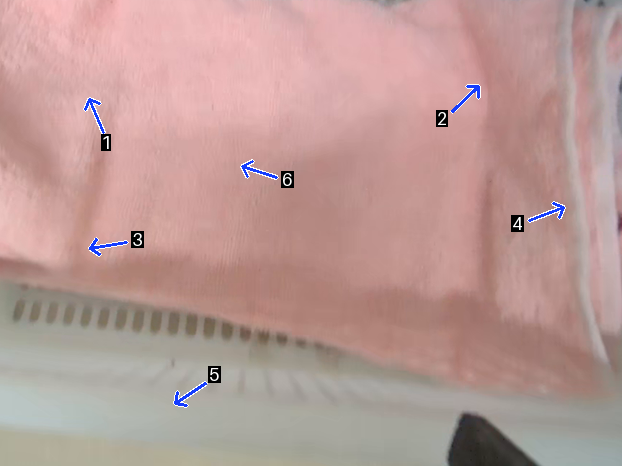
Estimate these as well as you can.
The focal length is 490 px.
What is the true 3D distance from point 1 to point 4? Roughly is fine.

235 millimeters

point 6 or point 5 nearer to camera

point 5

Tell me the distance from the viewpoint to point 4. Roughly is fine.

225 millimeters

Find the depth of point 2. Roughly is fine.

266 millimeters

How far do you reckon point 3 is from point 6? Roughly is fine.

88 millimeters

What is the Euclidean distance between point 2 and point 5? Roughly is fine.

209 millimeters

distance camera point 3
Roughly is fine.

226 millimeters

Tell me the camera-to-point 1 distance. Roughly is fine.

252 millimeters

